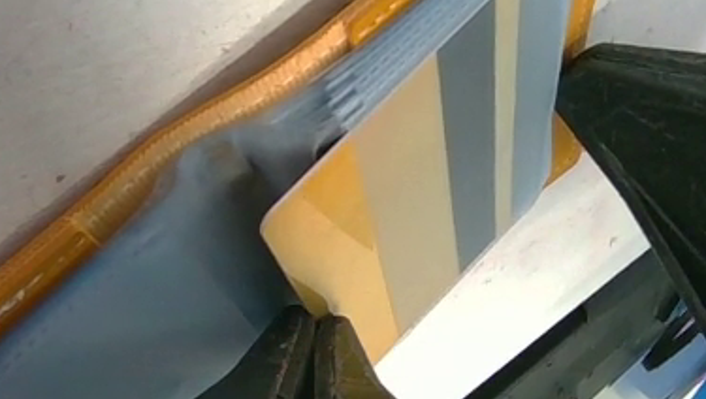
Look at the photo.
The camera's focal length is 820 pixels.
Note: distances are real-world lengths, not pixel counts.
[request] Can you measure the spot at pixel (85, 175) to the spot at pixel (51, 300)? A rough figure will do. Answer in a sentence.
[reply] I get 2 centimeters.
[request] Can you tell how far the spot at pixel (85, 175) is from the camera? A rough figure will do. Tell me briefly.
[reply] Depth: 10 centimeters.
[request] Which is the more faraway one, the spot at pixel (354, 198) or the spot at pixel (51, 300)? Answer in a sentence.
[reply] The spot at pixel (354, 198) is further.
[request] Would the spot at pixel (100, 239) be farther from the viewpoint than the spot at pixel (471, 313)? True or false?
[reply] false
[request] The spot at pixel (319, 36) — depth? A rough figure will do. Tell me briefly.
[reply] About 12 centimeters from the camera.
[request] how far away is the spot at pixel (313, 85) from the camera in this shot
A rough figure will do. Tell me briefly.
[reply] Approximately 12 centimeters.
